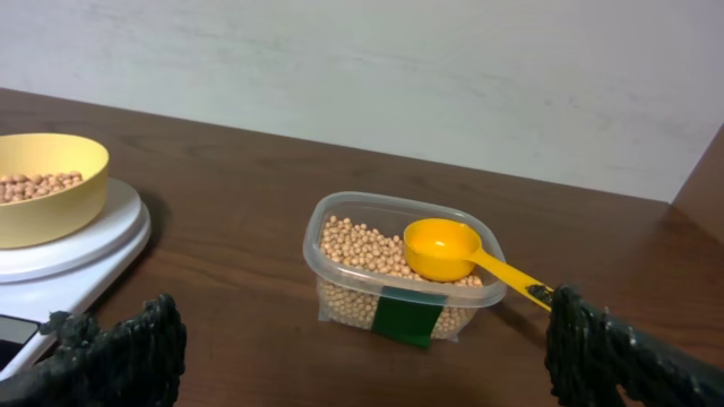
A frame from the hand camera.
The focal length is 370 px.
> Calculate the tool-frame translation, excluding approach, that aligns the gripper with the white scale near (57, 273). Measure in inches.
Left 9.0 in, then down 3.6 in.
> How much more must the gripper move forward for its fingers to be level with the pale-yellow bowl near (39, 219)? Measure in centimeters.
Roughly 14.9 cm.
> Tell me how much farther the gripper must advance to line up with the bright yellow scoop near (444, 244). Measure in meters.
Roughly 0.208 m.
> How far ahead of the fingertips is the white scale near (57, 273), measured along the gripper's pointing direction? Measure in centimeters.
Roughly 15.3 cm.
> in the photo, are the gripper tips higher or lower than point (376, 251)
Lower.
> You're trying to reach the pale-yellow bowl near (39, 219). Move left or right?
Left.
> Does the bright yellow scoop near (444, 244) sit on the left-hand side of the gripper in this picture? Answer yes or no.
No.
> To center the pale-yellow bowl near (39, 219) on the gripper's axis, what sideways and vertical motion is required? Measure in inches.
Left 8.7 in, then down 1.7 in.
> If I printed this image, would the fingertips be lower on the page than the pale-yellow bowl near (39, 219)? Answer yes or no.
Yes.
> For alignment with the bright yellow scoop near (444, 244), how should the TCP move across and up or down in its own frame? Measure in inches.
Right 2.9 in, then down 3.9 in.
